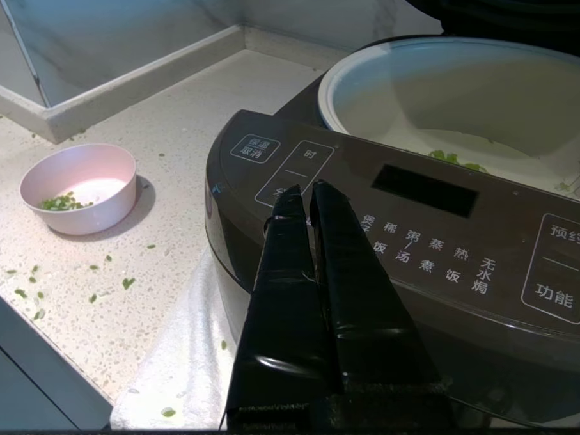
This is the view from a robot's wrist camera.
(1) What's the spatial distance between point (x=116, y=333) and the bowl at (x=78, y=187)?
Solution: approx. 21.5 centimeters
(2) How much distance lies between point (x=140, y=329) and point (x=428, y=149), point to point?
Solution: approx. 31.9 centimeters
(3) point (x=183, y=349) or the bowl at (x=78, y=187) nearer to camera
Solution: point (x=183, y=349)
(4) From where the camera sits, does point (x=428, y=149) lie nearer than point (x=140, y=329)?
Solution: no
